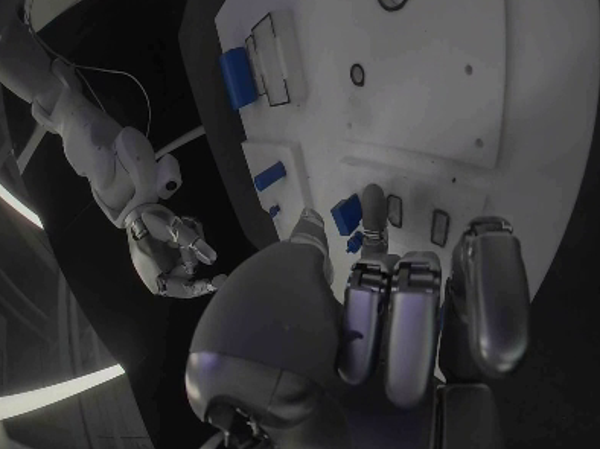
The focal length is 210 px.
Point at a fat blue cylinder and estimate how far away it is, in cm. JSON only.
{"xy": [238, 73], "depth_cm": 20.6}
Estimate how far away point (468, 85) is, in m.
0.079
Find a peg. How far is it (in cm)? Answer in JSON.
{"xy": [344, 215], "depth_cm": 17.0}
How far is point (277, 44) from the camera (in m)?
0.147
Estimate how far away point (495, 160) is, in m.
0.084
